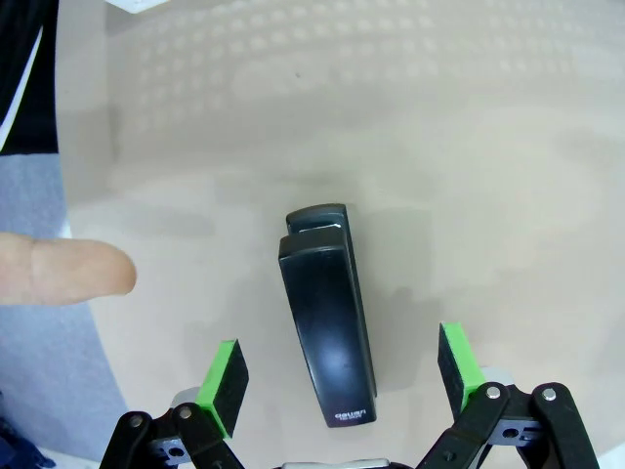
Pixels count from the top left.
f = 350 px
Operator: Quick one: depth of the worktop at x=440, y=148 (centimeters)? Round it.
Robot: 18
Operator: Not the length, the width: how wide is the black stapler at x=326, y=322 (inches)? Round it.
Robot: 1
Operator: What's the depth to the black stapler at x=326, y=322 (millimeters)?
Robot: 144
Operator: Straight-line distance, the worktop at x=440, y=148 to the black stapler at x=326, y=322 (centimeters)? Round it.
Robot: 11
